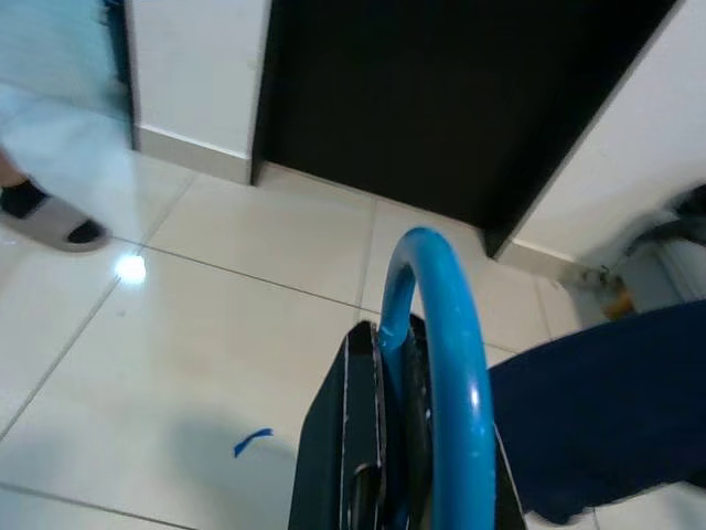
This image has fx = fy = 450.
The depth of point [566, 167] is 117.2 cm.
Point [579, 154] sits 114.0 cm from the camera.
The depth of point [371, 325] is 9.6 cm.
